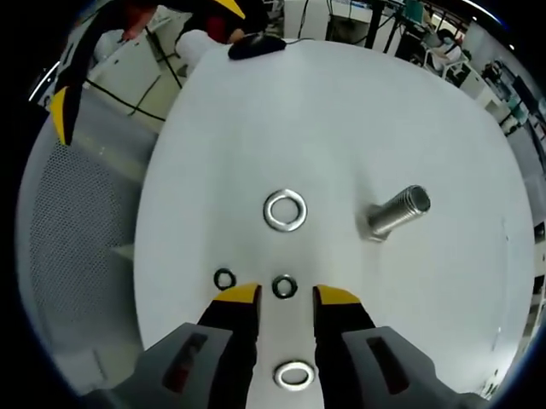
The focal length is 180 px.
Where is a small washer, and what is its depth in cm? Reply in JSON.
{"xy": [283, 287], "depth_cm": 12.7}
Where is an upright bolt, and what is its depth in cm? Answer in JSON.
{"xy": [394, 214], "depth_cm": 9.4}
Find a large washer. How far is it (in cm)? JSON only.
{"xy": [286, 210], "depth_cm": 14.5}
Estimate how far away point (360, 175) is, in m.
0.155
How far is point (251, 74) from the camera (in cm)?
21.1
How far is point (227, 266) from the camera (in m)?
0.132
